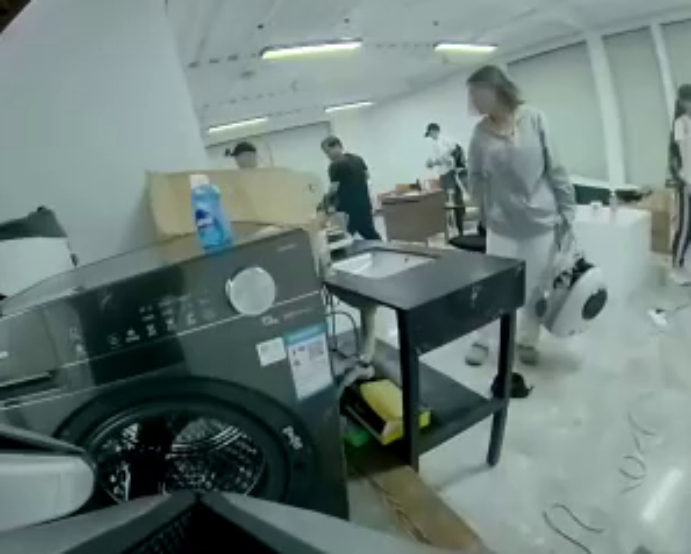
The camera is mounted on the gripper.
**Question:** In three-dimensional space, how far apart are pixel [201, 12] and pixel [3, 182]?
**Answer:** 2.45m

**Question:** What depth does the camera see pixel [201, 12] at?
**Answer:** 2.57m

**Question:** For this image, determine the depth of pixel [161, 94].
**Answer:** 1.42m

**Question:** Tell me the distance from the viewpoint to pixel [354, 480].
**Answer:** 1.04m

